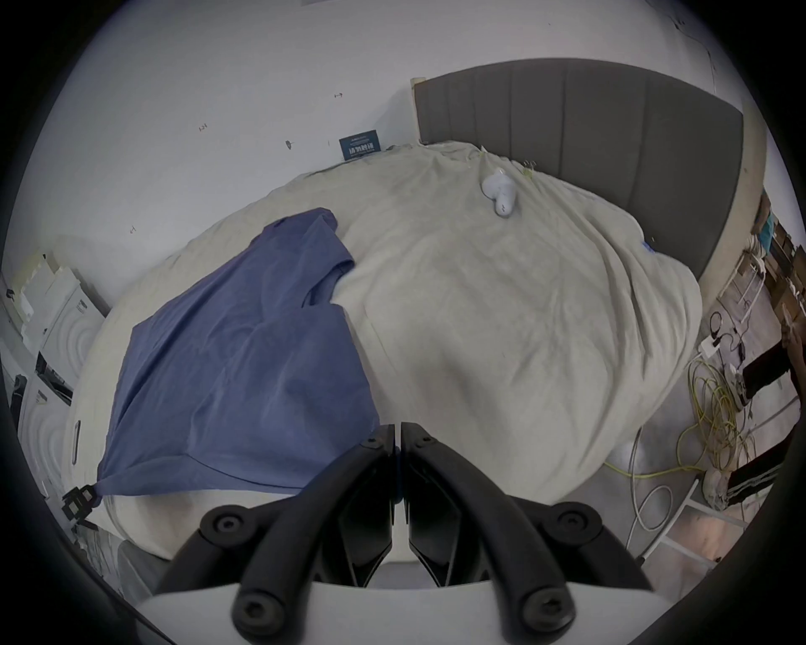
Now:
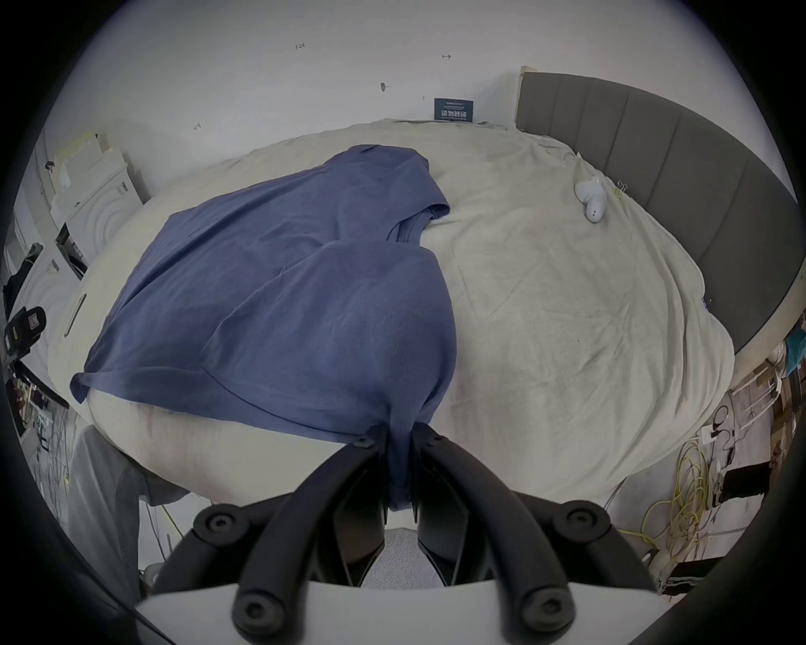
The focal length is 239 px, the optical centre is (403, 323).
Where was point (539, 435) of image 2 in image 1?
[479, 461]
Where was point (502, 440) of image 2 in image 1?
hidden
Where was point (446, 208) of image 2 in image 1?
[352, 263]
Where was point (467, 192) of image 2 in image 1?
[373, 238]
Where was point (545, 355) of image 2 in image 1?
[469, 383]
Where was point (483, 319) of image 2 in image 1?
[402, 369]
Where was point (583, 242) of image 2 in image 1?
[496, 245]
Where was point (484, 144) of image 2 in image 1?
[389, 175]
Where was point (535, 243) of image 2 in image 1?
[444, 268]
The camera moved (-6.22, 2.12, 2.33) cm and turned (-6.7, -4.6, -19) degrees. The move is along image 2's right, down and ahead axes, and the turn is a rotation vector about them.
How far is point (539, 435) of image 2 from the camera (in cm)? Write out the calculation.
Same point in image 1: (479, 461)
Lens distortion: too large to triangulate
Depth ≈ 14.4 cm
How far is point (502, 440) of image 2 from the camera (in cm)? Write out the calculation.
Same point in image 1: hidden, so can't triangulate
Depth ≈ 14.6 cm
